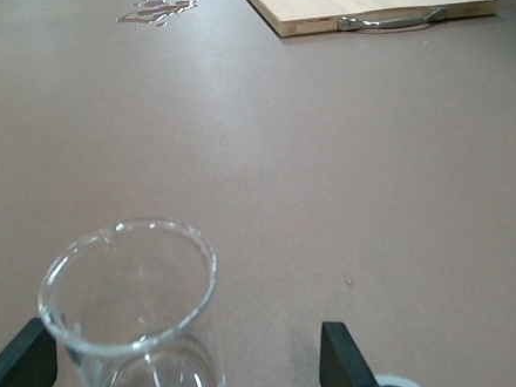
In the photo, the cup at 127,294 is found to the left of the gripper.
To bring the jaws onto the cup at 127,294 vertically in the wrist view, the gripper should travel 0.1 in up.
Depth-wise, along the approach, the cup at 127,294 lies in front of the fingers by 1.0 in.
